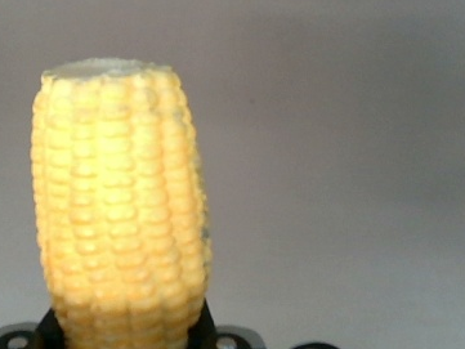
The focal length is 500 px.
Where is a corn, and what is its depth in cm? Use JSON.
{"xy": [113, 155], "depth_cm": 11.8}
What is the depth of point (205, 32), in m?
0.39
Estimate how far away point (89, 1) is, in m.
0.39
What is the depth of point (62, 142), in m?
0.12
